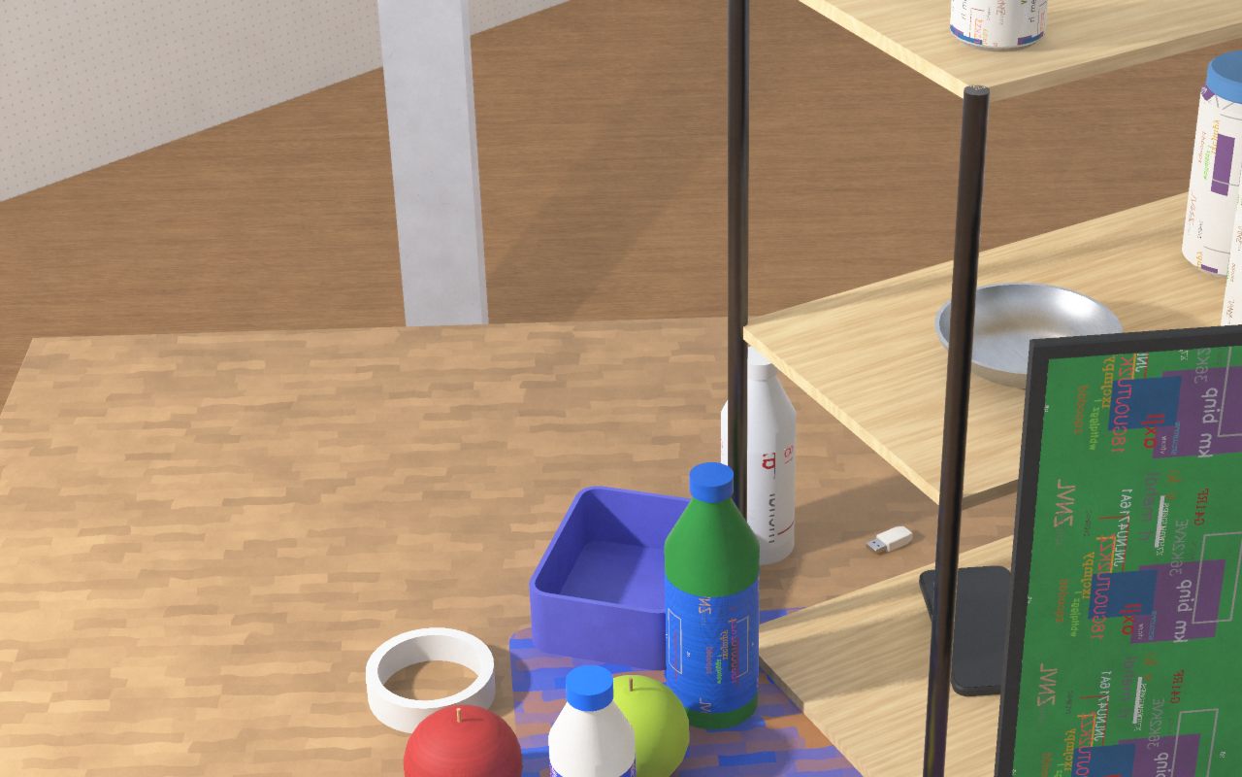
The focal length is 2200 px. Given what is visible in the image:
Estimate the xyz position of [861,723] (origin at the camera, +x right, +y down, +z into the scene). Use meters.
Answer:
(0.170, 0.236, 1.558)

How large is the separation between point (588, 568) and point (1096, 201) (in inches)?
82.82

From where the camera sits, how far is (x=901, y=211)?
361.3cm

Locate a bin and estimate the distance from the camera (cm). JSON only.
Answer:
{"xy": [610, 568], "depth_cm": 173.5}

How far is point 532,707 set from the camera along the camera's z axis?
5.239 feet

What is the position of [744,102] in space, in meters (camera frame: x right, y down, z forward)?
(0.080, -0.184, 1.420)

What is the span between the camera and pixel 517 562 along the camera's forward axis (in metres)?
1.750

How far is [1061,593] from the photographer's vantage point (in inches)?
49.63

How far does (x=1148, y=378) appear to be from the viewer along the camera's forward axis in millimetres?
1190

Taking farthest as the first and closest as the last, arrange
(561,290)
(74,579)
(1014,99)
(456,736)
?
(1014,99) → (561,290) → (74,579) → (456,736)

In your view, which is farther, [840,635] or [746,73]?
[840,635]

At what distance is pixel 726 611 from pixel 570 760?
18.6 centimetres

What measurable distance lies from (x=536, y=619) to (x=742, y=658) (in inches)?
6.95

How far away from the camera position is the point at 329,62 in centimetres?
409.3

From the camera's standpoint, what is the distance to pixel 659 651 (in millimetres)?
1620

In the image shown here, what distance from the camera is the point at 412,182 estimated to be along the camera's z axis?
292.0 cm

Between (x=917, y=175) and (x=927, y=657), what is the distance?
2195mm

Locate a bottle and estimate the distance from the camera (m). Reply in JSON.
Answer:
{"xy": [591, 729], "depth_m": 1.381}

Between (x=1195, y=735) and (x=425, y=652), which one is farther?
(x=425, y=652)
